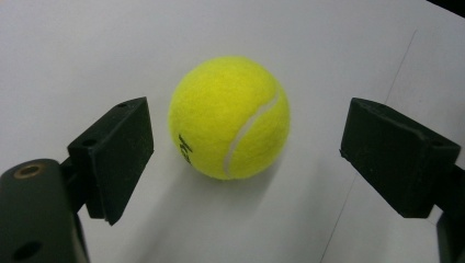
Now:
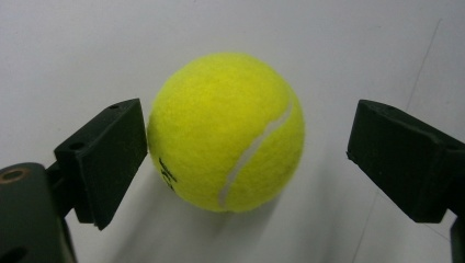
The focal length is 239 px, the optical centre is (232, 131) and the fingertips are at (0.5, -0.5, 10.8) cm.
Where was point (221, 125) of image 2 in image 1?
[225, 107]
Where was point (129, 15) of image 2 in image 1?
[147, 28]
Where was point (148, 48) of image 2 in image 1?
[163, 55]
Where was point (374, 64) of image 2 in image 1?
[357, 67]
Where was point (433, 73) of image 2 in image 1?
[408, 76]
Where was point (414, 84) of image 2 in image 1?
[391, 85]
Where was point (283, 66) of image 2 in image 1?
[277, 71]
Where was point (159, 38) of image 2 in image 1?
[173, 47]
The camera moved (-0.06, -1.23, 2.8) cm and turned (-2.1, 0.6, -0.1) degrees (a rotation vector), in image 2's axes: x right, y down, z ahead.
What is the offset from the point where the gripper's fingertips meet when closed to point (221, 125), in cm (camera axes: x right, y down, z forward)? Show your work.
In image 1: (225, 107)
Lens distortion: small
With the camera's turn undone = (225, 107) rotated by (2.1, -0.6, 0.1) degrees = (223, 98)
Shift in y = 98 - 125 = -27 px
Pixels from centre = 98 - 131 = -33 px
Depth = (focal length * move down - pixels from centre * move ahead) / shift = (239 * (-1.23) - (-33) * 2.8) / (-27) = (-293.97 - (-92.4)) / (-27) = -201.57 / (-27) = 7.5 cm
Right of the camera = (x - centre x) * depth / focal length = (221 - 232) * 7.5 / 239 = -0.3 cm
Down from the camera = (y - centre y) * depth / focal length = (125 - 131) * 7.5 / 239 = -0.2 cm
Offset = (right, down, depth) - fingertips = (-0.3, -0.2, 7.5) - (0.5, -0.5, 10.8) = (-0.8, 0.3, -3.3) cm
Between the fingers? maybe
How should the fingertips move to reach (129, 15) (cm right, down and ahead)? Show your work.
In image 1: (147, 28)
Lens distortion: small
With the camera's turn undone = (147, 28) rotated by (2.1, -0.6, 0.1) degrees = (143, 17)
Shift in x = 143 - 129 = 14 px
Pixels from centre = 143 - 232 = -89 px
Depth = (focal length * move right - pixels from centre * move ahead) / shift = (239 * (-0.06) - (-89) * 2.8) / 14 = (-14.34 - (-249.2)) / 14 = 234.86 / 14 = 16.8 cm
Right of the camera = (x - centre x) * depth / focal length = (129 - 232) * 16.8 / 239 = -7.2 cm
Down from the camera = (y - centre y) * depth / focal length = (15 - 131) * 16.8 / 239 = -8.2 cm
Offset = (right, down, depth) - fingertips = (-7.2, -8.2, 16.8) - (0.5, -0.5, 10.8) = (-7.7, -7.7, 6.0) cm
Between the fingers? no
